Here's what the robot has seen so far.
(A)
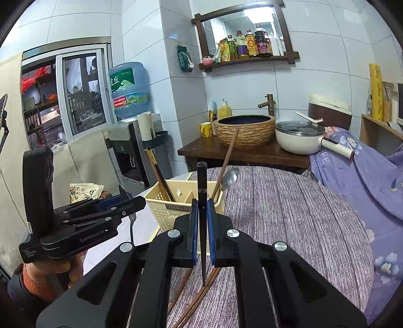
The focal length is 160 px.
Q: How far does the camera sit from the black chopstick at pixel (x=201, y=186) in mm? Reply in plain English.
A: In this image, the depth of the black chopstick at pixel (x=201, y=186) is roughly 118 mm.
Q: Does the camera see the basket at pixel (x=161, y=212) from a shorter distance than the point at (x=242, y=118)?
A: yes
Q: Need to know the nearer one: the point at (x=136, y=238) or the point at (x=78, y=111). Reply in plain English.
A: Looking at the point at (x=136, y=238) and the point at (x=78, y=111), the camera sits closer to the point at (x=136, y=238).
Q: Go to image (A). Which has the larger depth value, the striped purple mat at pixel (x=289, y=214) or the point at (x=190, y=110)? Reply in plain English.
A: Of the striped purple mat at pixel (x=289, y=214) and the point at (x=190, y=110), the one farther from the camera is the point at (x=190, y=110).
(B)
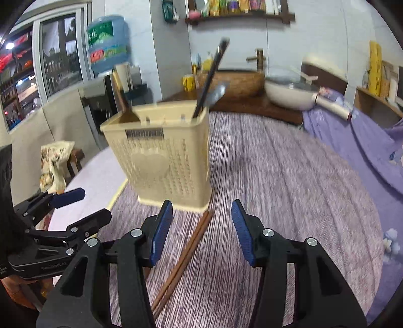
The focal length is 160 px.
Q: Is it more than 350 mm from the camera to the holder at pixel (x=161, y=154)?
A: no
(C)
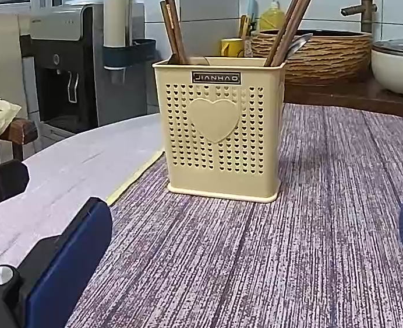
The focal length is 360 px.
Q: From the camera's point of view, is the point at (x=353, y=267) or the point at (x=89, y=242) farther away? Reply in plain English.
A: Depth comparison of the point at (x=89, y=242) and the point at (x=353, y=267): the farther is the point at (x=353, y=267).
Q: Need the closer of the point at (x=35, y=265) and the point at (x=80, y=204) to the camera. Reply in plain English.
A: Of the point at (x=35, y=265) and the point at (x=80, y=204), the lower depth value goes to the point at (x=35, y=265).
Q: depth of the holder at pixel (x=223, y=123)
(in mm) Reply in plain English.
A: The holder at pixel (x=223, y=123) lies at roughly 381 mm from the camera.
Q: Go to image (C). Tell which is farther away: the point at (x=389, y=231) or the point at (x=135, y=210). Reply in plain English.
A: Of the point at (x=389, y=231) and the point at (x=135, y=210), the one farther from the camera is the point at (x=135, y=210).
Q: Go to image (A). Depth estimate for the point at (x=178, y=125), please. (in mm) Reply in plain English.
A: The point at (x=178, y=125) sits 1001 mm from the camera.
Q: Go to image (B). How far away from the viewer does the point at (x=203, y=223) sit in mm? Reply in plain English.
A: Relative to the camera, the point at (x=203, y=223) sits at a depth of 224 mm.
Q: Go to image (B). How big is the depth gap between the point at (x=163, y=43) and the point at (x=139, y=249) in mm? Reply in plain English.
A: Measured from the camera, the point at (x=163, y=43) sits behind the point at (x=139, y=249) by 672 mm.
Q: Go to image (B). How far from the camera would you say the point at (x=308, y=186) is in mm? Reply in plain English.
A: The range from the camera to the point at (x=308, y=186) is 253 mm.
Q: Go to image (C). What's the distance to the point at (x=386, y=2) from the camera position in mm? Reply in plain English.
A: The point at (x=386, y=2) lies at roughly 1048 mm from the camera.
